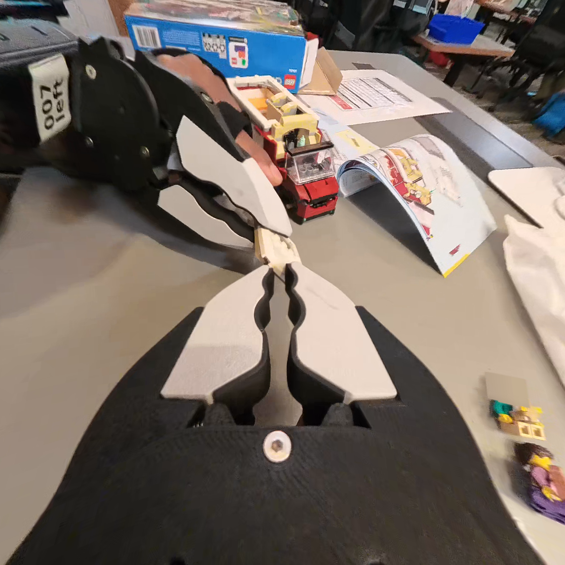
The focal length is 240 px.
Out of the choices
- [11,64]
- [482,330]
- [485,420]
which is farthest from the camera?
[482,330]

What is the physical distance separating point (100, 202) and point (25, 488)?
0.746 ft

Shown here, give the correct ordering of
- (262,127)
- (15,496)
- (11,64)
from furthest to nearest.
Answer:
(262,127) > (15,496) > (11,64)

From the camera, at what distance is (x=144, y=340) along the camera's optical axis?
172 millimetres

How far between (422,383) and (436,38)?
8.726 feet

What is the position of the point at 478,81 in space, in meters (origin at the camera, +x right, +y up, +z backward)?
(2.837, 2.905, -3.428)

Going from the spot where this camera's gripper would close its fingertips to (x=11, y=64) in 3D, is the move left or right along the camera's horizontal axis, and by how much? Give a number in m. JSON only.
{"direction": "left", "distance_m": 0.111}

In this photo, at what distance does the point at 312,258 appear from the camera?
230 millimetres

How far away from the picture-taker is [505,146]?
1.345ft

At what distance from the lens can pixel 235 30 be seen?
35.4 centimetres

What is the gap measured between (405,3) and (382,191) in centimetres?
201.0

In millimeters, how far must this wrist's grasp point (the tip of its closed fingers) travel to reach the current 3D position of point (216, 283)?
82

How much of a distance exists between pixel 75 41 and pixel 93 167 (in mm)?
127

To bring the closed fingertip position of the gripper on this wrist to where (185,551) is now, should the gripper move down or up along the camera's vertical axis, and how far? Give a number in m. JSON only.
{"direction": "down", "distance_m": 0.051}

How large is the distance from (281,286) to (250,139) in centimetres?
11.4

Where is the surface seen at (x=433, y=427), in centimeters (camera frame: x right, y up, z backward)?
(3.6, -3.5, -5.7)

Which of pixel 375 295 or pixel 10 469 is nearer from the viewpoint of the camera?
pixel 10 469

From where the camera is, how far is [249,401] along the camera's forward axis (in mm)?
75

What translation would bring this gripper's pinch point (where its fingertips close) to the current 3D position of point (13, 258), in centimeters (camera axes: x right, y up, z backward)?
(-22.1, 1.1, -5.1)

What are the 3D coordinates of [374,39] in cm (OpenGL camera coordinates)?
(67.4, 177.4, -173.3)

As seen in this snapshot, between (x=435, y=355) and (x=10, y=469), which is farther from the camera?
(x=435, y=355)

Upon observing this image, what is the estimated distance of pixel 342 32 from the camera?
6.199 feet

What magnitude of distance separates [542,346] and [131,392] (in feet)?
0.983

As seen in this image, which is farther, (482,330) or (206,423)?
(482,330)

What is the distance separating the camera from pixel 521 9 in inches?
114.76

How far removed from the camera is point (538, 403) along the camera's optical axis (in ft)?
0.579

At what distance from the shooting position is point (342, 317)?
0.295 ft
